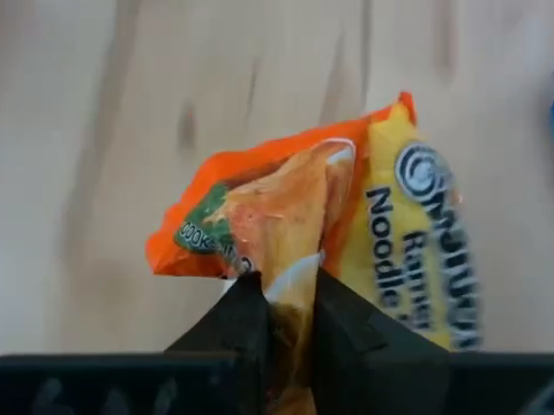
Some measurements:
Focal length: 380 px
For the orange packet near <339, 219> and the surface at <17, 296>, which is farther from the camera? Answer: I think the surface at <17, 296>.
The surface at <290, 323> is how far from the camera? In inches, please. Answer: Depth: 3.1 inches.
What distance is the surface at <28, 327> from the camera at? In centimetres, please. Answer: Depth: 14.2 centimetres.
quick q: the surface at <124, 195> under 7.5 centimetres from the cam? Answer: No.
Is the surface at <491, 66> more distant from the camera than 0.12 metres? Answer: Yes.
